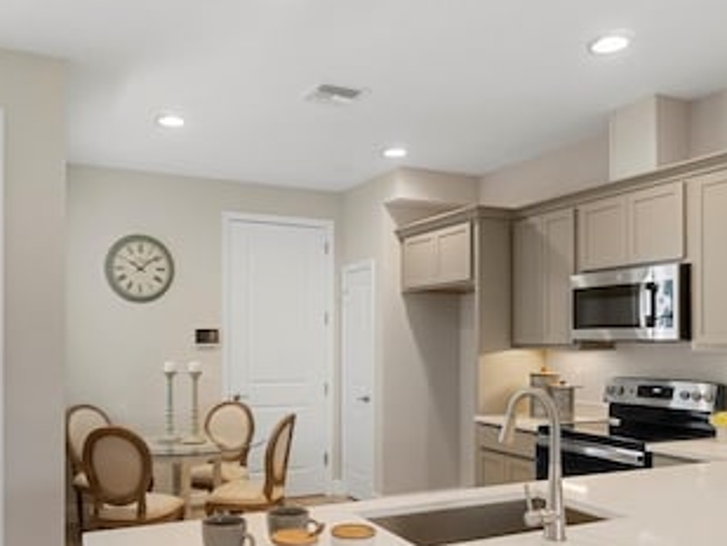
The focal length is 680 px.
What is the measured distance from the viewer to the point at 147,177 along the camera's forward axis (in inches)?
210

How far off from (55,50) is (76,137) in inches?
54.2

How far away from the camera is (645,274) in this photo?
3750 millimetres

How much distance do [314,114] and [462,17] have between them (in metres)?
1.33

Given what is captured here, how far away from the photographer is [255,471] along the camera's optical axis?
5.38m

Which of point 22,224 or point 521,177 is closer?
point 22,224

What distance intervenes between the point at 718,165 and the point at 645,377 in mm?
1296

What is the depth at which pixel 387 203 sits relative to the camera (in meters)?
5.49

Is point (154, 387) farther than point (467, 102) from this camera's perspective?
Yes

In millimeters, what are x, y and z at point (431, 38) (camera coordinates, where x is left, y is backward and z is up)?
(-288, -3179, 1012)

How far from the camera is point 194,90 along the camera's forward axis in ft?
12.2

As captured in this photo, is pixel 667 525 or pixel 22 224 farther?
pixel 22 224

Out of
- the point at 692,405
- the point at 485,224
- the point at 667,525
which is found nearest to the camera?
the point at 667,525

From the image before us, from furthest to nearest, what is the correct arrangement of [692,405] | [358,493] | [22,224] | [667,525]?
[358,493], [692,405], [22,224], [667,525]

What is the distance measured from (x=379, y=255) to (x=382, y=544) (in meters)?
4.01

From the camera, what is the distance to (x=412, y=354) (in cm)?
547

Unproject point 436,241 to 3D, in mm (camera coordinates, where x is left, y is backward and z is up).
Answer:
(-518, -5068, 206)

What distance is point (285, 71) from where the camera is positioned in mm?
3503

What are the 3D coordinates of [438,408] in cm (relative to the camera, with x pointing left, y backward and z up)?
(-61, -556, -114)

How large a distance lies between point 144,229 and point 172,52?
2304 mm

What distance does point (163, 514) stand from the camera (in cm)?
347

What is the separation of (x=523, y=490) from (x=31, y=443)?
86.7 inches

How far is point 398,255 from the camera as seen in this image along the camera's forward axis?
18.1 feet
